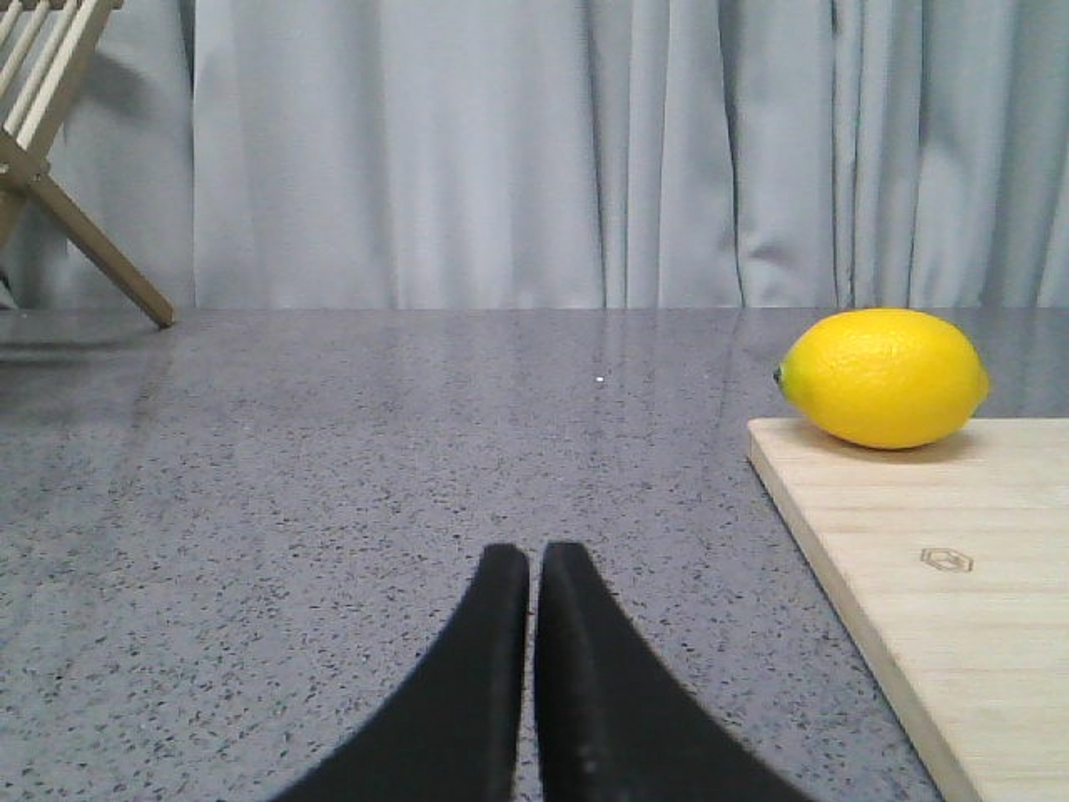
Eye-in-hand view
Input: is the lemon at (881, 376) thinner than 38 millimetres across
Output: no
